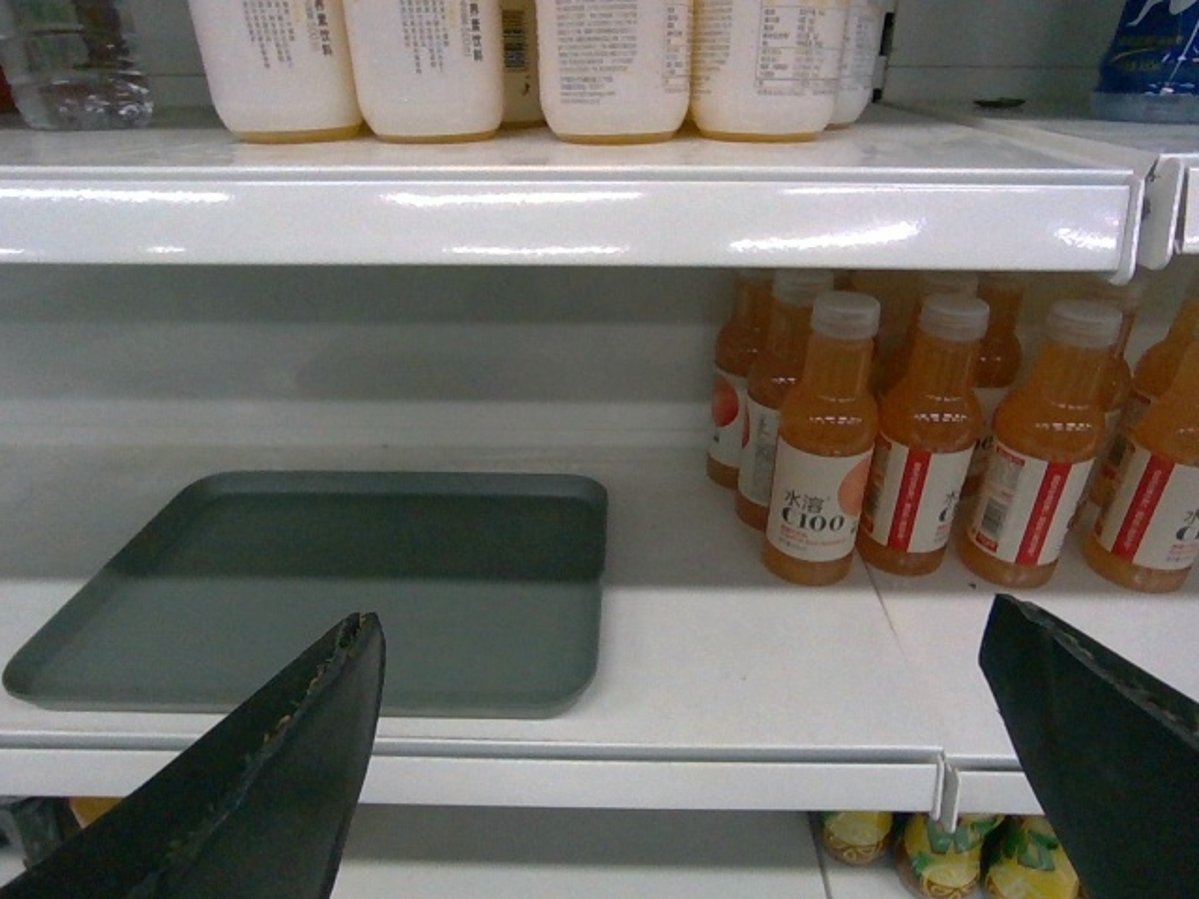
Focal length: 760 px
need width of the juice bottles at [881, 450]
6.2 centimetres
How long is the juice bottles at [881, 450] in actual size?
20.2 centimetres
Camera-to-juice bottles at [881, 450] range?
50.5 centimetres
